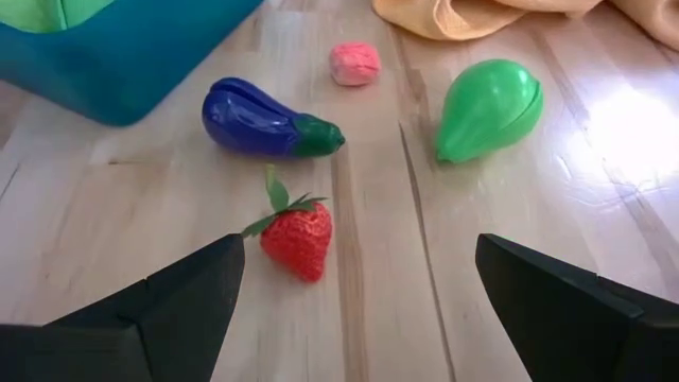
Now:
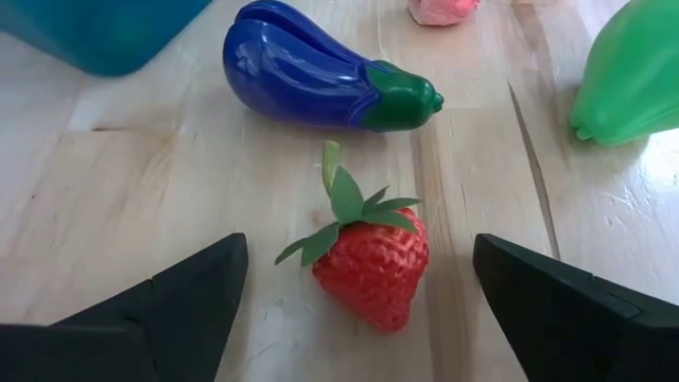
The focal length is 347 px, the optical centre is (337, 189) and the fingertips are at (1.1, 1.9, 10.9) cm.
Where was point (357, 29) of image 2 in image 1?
[295, 89]
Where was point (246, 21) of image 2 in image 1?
[217, 91]
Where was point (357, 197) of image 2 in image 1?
[286, 196]
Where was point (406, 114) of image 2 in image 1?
[320, 146]
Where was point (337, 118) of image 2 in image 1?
[277, 149]
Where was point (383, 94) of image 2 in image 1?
[304, 135]
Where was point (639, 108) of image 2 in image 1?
[468, 137]
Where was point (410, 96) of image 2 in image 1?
[321, 135]
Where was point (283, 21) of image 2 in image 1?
[240, 91]
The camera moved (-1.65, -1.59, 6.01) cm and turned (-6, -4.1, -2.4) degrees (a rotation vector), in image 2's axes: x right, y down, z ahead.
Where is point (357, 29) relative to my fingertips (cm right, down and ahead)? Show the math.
In image 1: (295, 89)
Lens distortion: small
With the camera's turn undone = (295, 89) rotated by (6, 4.1, 2.4) degrees = (324, 48)
Parallax in x = 324 − 357 = -33 px
Pixels from centre = 324 − 337 = -13 px
Depth = (focal length × move right − pixels from centre × move ahead) ÷ parallax = (347 × (-1.65) − (-13) × 6.01) ÷ (-33) = (-572.55 − (-78.13)) ÷ (-33) = -494.42 ÷ (-33) = 15.0 cm
Right of the camera = (x − centre x) × depth ÷ focal length = (357 − 337) × 15.0 ÷ 347 = 0.9 cm
Down from the camera = (y − centre y) × depth ÷ focal length = (29 − 189) × 15.0 ÷ 347 = -6.9 cm
Offset = (right, down, depth) − fingertips = (0.9, -6.9, 15.0) − (1.1, 1.9, 10.9) = (-0.2, -8.8, 4.1) cm
Is that point where the fingertips would close? no
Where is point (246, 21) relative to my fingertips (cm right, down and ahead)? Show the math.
In image 1: (217, 91)
Lens distortion: small
With the camera's turn undone = (217, 91) rotated by (6, 4.1, 2.4) degrees = (245, 48)
Parallax in y = 48 − 21 = 27 px
Pixels from centre = 48 − 189 = -141 px
Depth = (focal length × move down − pixels from centre × move ahead) ÷ parallax = (347 × (-1.59) − (-141) × 6.01) ÷ 27 = (-551.73 − (-847.41)) ÷ 27 = 295.68 ÷ 27 = 11.0 cm
Right of the camera = (x − centre x) × depth ÷ focal length = (246 − 337) × 11.0 ÷ 347 = -2.9 cm
Down from the camera = (y − centre y) × depth ÷ focal length = (21 − 189) × 11.0 ÷ 347 = -5.3 cm
Offset = (right, down, depth) − fingertips = (-2.9, -5.3, 11.0) − (1.1, 1.9, 10.9) = (-4.0, -7.2, 0.1) cm
Is that point where the fingertips would close? no
